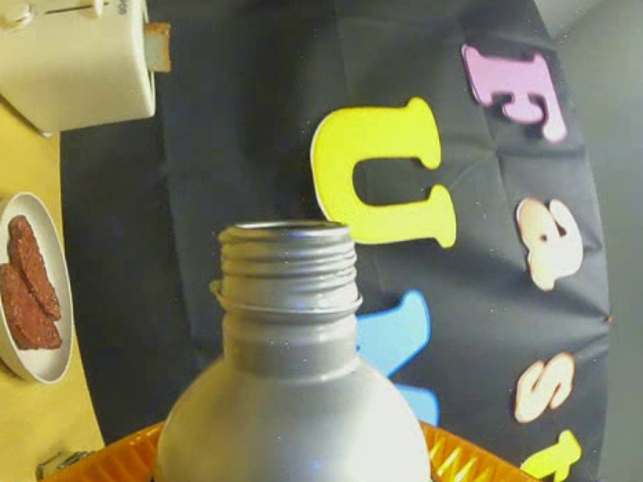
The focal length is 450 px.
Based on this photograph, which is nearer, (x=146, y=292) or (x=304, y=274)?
(x=304, y=274)

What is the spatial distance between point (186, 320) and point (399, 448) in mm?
592

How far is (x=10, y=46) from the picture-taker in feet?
0.95

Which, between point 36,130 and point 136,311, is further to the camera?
point 136,311

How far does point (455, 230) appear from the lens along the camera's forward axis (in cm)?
81.8

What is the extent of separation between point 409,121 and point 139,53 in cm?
55.3

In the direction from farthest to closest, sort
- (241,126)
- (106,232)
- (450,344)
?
(450,344)
(241,126)
(106,232)

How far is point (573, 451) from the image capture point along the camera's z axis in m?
0.93

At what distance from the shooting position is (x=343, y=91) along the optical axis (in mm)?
765

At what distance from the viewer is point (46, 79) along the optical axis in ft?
1.08

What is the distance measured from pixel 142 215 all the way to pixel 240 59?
35.0 cm

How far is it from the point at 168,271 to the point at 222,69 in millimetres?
395

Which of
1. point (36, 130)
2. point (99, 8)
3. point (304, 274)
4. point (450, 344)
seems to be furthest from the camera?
point (450, 344)

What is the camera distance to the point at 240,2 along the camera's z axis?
726 millimetres

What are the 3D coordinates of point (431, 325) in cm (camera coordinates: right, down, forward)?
(19.8, 17.2, 77.8)

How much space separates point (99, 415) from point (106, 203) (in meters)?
0.36

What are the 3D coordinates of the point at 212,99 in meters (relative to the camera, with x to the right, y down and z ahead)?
(-0.174, -0.264, 0.686)

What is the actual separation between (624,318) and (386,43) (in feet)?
4.89

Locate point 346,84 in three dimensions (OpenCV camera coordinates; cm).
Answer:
(4.8, -32.3, 77.0)

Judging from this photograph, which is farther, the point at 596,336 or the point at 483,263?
the point at 596,336

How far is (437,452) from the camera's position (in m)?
0.11

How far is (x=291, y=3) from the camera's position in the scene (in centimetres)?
76.0

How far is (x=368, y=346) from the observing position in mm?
729
